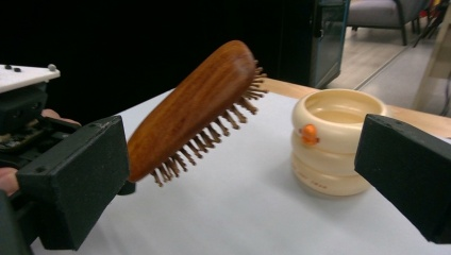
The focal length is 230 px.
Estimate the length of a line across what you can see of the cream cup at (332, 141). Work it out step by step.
Actual span: about 12.7 cm
Opposite edges: (316, 191), (350, 90)
Span in the image = sqrt((350 - 316)^2 + (191 - 90)^2) = 107 px
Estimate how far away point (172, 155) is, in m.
0.17
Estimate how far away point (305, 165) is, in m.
0.27
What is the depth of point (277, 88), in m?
0.56
